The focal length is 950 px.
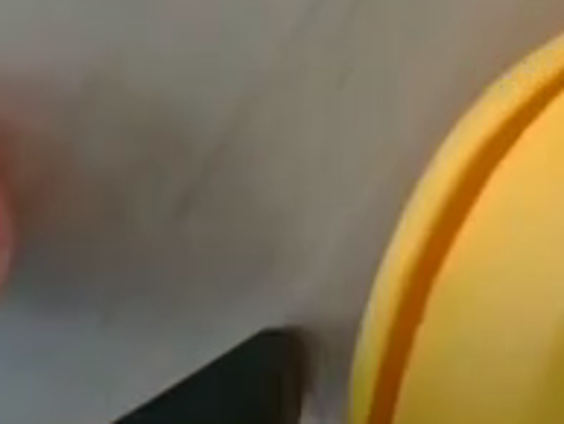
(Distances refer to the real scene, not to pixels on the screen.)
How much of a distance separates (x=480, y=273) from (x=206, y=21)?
38mm

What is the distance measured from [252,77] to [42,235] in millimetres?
29

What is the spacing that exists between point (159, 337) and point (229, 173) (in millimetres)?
22

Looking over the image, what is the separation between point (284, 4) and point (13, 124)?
31 mm

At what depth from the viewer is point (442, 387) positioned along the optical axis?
79mm

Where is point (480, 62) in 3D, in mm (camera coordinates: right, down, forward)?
(20, -15, 93)

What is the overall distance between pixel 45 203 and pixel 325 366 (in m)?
0.04

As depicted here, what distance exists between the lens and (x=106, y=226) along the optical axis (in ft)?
0.34

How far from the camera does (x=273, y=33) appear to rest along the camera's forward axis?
94mm

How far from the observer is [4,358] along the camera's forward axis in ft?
0.37

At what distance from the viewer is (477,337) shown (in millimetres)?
77

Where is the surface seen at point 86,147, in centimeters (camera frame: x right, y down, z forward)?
(-2.0, -0.7, 10.2)

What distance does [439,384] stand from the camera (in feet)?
0.26

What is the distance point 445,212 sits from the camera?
8.1 centimetres

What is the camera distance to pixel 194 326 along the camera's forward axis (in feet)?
0.35

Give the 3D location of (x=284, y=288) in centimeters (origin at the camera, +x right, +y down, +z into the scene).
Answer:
(0.1, 0.8, 10.5)

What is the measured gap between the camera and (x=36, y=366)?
0.11 meters
